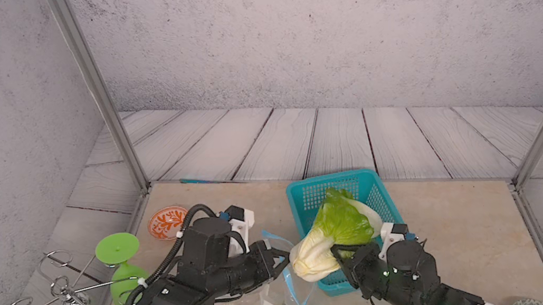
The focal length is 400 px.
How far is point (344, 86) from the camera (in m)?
1.04
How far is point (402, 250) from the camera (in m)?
0.60
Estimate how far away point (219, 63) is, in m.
0.99
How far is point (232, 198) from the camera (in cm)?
121.5
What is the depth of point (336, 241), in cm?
77.0
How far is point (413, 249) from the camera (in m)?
0.59
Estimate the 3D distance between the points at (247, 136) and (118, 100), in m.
0.35
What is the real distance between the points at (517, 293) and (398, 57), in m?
0.65
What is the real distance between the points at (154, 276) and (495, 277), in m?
0.84
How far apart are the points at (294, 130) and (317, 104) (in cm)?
10.5
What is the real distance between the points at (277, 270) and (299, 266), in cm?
4.4
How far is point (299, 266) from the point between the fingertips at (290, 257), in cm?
4.0
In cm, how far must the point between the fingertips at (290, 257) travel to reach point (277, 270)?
6.0
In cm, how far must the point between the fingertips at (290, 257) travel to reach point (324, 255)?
6.5
